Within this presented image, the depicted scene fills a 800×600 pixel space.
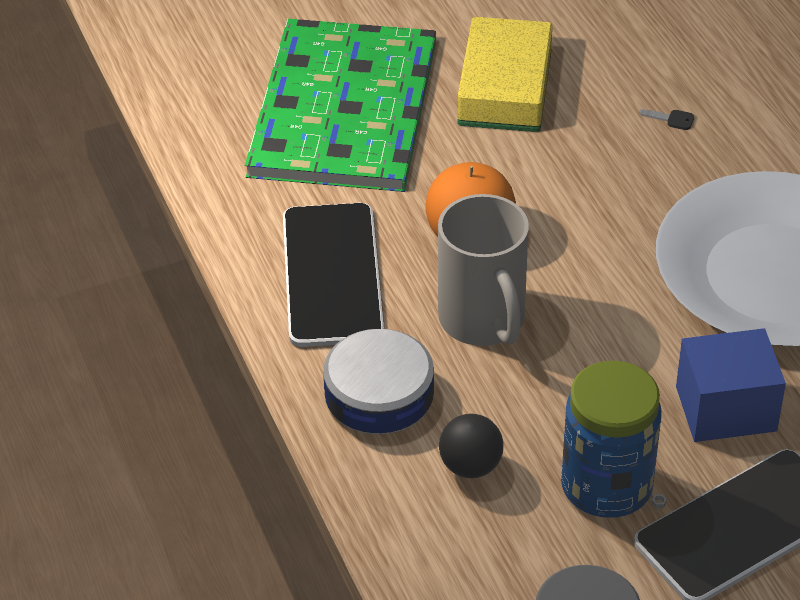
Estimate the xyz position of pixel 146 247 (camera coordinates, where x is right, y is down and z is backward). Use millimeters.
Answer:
(-347, -72, -2829)

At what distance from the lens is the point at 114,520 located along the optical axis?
8.214 ft

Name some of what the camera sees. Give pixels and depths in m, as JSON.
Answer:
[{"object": "can", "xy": [378, 381], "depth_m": 1.576}, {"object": "ball", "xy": [471, 445], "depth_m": 1.521}]

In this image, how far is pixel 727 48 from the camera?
6.233 feet

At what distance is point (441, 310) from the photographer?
165.1 cm

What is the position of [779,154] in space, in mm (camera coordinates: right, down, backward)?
(330, -127, -1799)

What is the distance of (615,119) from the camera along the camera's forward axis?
6.017 feet

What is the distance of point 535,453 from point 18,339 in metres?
1.294

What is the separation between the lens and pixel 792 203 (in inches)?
68.43

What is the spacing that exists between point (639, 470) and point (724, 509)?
0.080 meters

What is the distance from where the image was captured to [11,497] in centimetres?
253.1

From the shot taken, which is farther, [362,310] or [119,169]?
[119,169]

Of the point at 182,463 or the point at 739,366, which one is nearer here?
the point at 739,366

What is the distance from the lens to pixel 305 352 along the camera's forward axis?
164.6 centimetres

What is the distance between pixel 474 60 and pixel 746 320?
0.362 m

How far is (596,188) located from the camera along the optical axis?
69.78 inches

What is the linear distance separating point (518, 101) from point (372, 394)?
1.181 feet

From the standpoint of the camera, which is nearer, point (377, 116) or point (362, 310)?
point (362, 310)
